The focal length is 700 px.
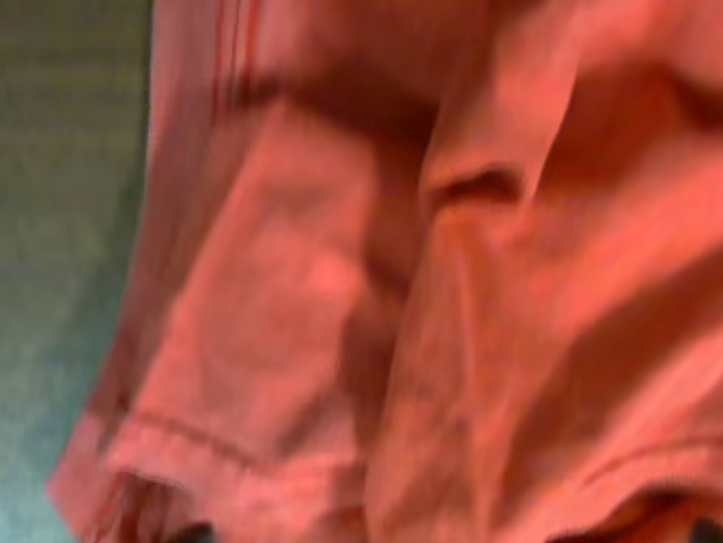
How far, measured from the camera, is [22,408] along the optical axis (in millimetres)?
182

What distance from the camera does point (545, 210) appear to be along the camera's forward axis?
0.140 meters

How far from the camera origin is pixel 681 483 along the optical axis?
0.161 metres

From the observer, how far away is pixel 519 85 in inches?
5.09

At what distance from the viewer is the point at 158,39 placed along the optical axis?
6.02 inches

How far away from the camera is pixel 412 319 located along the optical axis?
14.6cm

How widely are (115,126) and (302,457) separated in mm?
83

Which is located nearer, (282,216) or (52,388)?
(282,216)

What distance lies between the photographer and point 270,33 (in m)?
0.151

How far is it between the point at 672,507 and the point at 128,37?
6.55 inches

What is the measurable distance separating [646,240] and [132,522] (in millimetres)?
145

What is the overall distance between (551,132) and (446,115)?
2.1cm

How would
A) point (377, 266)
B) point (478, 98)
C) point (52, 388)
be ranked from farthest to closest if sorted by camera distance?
point (52, 388)
point (377, 266)
point (478, 98)

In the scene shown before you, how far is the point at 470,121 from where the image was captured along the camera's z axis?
13.2 centimetres

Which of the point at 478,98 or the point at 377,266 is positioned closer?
the point at 478,98

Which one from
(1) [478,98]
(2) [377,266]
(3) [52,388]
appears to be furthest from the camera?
(3) [52,388]

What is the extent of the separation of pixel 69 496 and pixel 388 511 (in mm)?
84

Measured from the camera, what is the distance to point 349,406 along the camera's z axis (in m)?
0.156

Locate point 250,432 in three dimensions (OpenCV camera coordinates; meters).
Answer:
(-0.024, 0.036, 0.159)

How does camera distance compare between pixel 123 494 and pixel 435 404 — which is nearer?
pixel 435 404

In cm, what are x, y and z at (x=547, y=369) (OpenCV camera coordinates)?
(4.1, 2.1, 14.7)

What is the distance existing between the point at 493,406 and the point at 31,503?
12.7 centimetres

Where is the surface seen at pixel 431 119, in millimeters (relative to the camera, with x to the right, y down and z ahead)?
(16, -33, 154)
